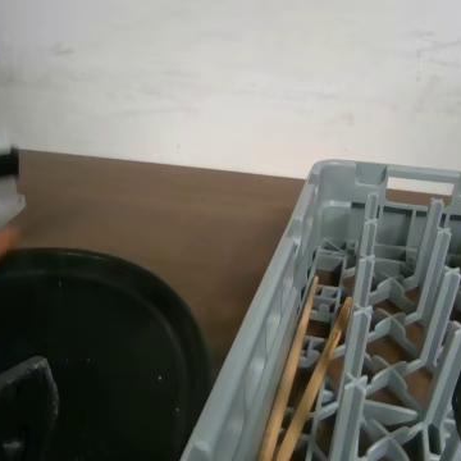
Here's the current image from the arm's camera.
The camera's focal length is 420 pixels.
### Tell me the sideways offset of the wooden chopstick seen at (291, 369) relative to the end effector. Tell me briefly.
2.8cm right, approximately.

### If the hand keeps moving straight where it points, how far until the fingertips are level with the wooden chopstick seen at (291, 369)? Tell me briefly.
14.7cm in the pointing direction.

